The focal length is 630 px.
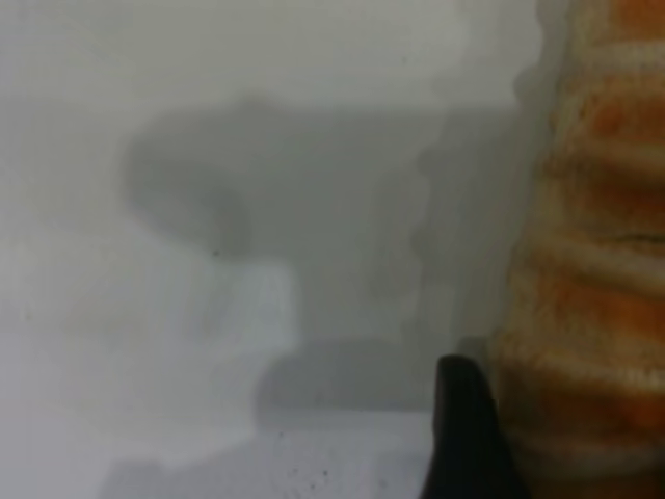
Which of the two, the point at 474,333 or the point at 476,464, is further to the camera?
the point at 474,333

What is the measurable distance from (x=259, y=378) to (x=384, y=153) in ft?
0.151

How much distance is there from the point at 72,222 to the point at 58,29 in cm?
3.4

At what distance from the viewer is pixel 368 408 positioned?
113mm

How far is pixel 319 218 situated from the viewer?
0.371ft

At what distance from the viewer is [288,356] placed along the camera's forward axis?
112 mm

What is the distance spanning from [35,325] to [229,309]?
32 mm

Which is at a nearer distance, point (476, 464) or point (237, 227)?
point (476, 464)

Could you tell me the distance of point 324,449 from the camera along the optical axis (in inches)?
4.40

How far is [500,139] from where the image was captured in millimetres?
118

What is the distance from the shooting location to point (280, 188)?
113 mm

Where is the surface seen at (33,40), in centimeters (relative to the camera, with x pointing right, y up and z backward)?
(-5.3, 3.7, -11.1)

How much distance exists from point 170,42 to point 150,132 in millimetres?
17

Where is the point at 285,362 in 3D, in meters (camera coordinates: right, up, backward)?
(-0.010, -0.019, -0.112)

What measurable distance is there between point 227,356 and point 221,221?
2.4 centimetres

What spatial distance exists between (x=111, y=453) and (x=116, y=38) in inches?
2.82

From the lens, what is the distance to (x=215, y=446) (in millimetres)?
110

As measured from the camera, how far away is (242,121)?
0.372ft

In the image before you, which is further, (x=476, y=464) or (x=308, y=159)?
(x=308, y=159)

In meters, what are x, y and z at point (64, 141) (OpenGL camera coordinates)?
(-0.047, 0.020, -0.110)

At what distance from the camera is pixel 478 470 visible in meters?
0.088
